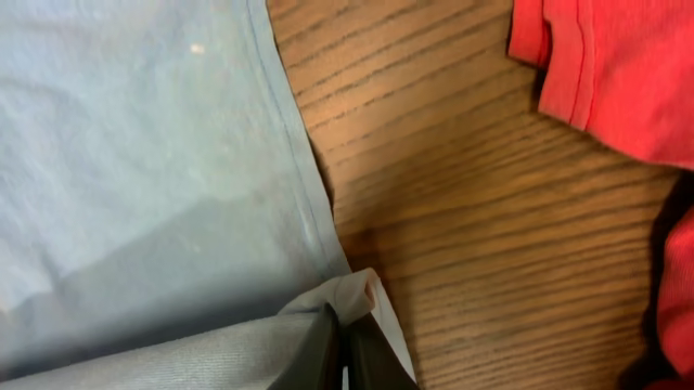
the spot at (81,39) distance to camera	6.6 inches.
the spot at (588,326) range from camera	6.6 inches.
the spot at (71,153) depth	7.1 inches.
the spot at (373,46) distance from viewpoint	6.1 inches.
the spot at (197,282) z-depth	7.3 inches.
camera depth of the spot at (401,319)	6.9 inches.
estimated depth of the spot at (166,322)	7.6 inches.
